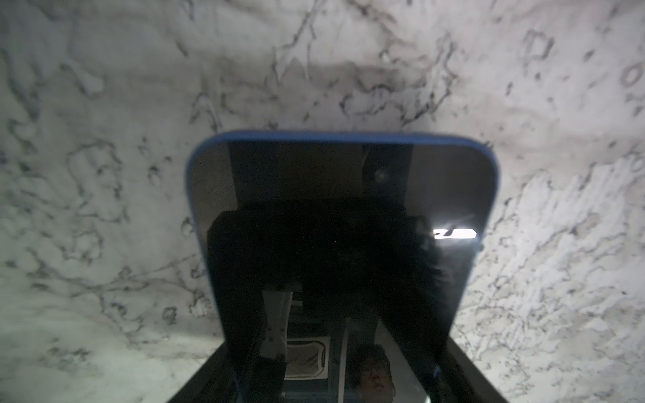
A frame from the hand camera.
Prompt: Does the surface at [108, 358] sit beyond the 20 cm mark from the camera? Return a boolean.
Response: False

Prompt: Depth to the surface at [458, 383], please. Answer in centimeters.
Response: Roughly 6 cm

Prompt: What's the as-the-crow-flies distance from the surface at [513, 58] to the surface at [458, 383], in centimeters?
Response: Roughly 9 cm

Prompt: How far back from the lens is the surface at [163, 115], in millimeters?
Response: Roughly 61 mm

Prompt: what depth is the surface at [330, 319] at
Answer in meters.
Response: Roughly 0.07 m

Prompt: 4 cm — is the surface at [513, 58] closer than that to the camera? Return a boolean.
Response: False

